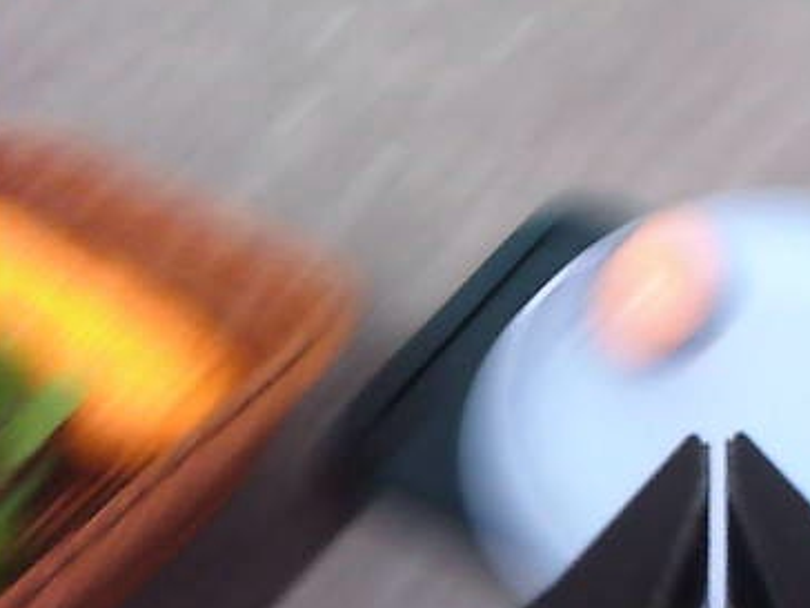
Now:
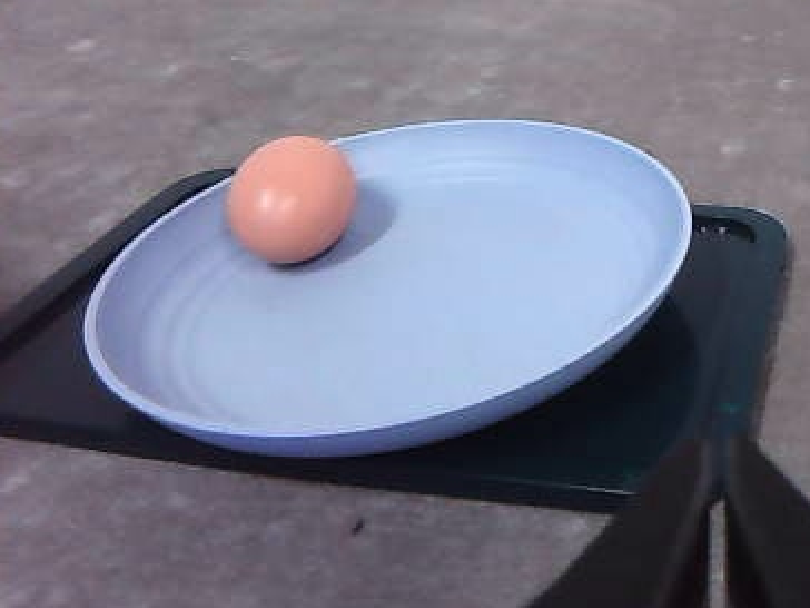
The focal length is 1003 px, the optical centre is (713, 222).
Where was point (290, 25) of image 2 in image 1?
[611, 10]
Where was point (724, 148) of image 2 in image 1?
out of view
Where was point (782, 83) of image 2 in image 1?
out of view
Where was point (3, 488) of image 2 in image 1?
[400, 576]
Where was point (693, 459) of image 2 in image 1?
on the gripper
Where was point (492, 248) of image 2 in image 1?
out of view
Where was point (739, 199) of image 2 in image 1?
out of view
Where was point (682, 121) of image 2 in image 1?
out of view
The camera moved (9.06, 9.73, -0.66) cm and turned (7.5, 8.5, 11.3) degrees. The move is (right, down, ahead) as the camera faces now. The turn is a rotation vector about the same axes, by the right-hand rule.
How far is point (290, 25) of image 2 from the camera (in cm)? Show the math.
Match in image 1: (611, 10)
Lens distortion: small
Corrected for the turn = (611, 10) rotated by (-7.5, -8.5, -11.3) degrees = (434, 178)
Shift in y = 178 - 25 = 153 px
Pixels from centre = 178 - 222 = -44 px
Depth = (focal length * move down - pixels from centre * move ahead) / shift = (1003 * 9.73 - (-44) * (-0.66)) / 153 = (9759.19 - 29.04) / 153 = 9730.15 / 153 = 63.6 cm
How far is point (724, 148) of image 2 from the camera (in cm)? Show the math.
Match in image 1: out of view, so can't triangulate
Estimated depth ≈ 48.4 cm
